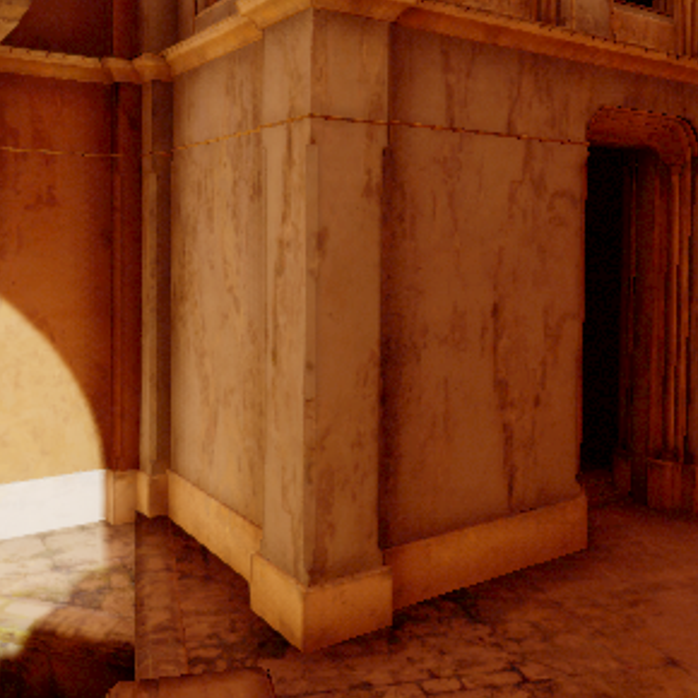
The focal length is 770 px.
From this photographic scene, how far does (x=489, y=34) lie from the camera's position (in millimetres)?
6046

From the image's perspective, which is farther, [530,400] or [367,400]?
[530,400]

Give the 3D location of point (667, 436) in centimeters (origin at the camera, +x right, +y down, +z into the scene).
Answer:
(333, 87, 847)

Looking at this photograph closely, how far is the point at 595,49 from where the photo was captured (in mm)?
6734

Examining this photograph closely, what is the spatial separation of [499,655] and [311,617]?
1.30 m

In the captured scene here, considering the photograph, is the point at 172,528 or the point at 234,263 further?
the point at 172,528

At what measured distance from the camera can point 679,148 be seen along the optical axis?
8066 millimetres

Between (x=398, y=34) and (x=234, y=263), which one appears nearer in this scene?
(x=398, y=34)

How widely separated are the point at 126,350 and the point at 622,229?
5523 millimetres

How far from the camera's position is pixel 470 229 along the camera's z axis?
6248mm

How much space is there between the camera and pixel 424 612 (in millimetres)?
6164

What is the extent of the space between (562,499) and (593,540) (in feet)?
2.31

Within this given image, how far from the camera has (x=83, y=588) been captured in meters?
6.54

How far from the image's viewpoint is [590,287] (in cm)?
943

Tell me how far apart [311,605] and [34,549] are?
10.5ft

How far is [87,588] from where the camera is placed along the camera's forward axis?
21.5 feet

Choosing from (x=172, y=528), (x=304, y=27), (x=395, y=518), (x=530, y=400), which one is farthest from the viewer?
(x=172, y=528)

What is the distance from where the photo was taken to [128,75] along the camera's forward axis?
289 inches

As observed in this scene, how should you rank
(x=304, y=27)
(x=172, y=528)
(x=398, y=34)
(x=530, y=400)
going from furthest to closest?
1. (x=172, y=528)
2. (x=530, y=400)
3. (x=398, y=34)
4. (x=304, y=27)

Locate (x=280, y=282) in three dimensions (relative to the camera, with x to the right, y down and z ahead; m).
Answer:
(-0.51, -0.50, 5.52)

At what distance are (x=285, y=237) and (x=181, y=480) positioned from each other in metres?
3.24

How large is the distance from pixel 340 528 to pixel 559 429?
2.55 meters

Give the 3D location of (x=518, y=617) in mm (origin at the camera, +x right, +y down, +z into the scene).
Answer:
(1253, 1970, 6144)
